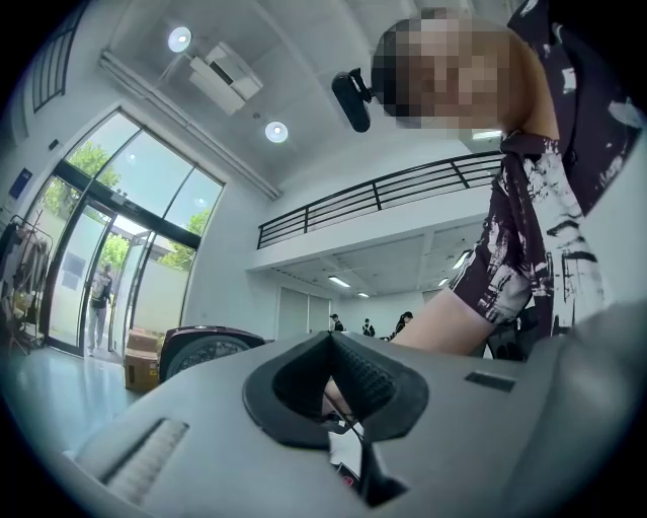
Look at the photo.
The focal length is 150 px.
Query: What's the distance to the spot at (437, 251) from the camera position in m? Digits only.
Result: 3.01
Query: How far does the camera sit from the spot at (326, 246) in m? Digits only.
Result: 2.63
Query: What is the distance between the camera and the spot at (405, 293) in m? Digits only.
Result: 6.36
